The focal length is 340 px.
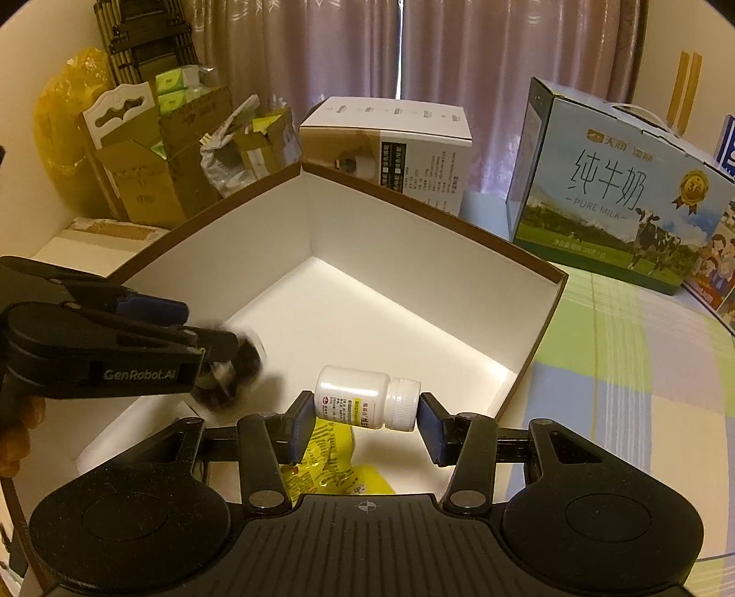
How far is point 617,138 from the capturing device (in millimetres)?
230

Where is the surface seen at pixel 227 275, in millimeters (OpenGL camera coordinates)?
(-120, 37, -278)

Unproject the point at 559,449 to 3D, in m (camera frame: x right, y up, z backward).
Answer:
(0.050, -0.034, -0.074)

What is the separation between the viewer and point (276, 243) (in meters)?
0.307

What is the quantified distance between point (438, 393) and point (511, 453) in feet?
0.597

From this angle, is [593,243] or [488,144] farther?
[488,144]

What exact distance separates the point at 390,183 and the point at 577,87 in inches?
40.13

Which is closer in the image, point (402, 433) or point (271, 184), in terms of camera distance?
point (402, 433)

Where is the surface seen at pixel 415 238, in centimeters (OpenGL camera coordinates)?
(3.6, 6.1, -25.4)

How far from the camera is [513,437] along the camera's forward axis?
0.083 meters

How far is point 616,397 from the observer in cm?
25.1

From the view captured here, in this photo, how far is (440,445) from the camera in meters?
0.097

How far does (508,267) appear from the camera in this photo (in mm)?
214

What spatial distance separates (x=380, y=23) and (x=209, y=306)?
116.3 centimetres

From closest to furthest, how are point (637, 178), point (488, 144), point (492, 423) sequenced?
point (492, 423) < point (637, 178) < point (488, 144)

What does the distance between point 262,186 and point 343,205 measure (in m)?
0.071

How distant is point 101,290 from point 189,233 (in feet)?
0.290

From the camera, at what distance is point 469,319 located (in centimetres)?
26.8

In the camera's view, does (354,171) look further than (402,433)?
Yes

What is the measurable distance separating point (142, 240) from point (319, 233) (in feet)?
2.673

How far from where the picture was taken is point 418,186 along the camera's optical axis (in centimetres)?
33.7

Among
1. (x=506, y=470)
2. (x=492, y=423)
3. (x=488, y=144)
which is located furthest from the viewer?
(x=488, y=144)

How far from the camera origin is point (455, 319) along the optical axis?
0.920 ft
